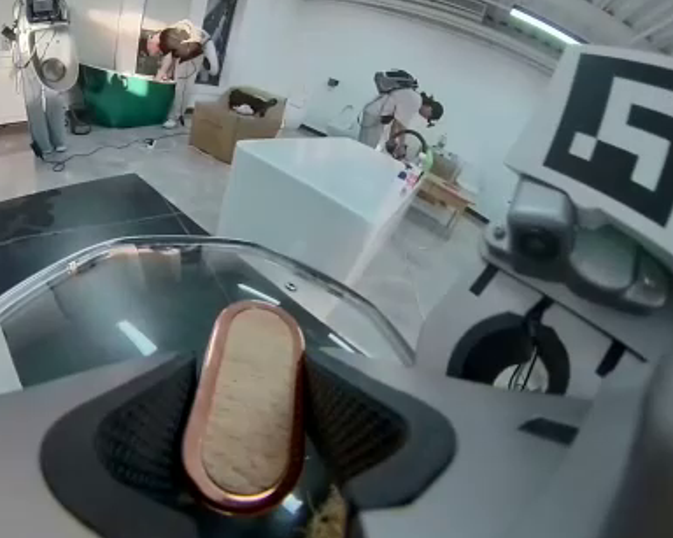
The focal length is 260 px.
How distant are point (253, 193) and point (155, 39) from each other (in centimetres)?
265.7

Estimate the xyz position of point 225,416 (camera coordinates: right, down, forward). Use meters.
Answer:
(-0.031, 0.046, 0.072)

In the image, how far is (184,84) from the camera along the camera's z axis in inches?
88.89

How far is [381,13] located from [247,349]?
16.283 ft

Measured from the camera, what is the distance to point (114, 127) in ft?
5.678

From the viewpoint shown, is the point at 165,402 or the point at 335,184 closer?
the point at 165,402

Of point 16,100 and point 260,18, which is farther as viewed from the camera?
point 260,18

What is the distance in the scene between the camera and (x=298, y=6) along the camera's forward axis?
323.5 centimetres

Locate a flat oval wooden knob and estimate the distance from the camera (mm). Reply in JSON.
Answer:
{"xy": [253, 395], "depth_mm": 81}

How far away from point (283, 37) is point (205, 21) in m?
1.526

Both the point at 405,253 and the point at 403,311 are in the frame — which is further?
the point at 405,253

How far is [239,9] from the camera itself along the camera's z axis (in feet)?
8.304

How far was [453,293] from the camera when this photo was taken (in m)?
0.143

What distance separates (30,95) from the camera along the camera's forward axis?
2.349ft

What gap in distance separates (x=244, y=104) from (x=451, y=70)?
3090 mm

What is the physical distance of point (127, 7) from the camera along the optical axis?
133.3 centimetres

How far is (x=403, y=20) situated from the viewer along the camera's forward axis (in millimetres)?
3042

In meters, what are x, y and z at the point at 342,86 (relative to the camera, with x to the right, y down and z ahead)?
(0.273, -2.986, 3.848)
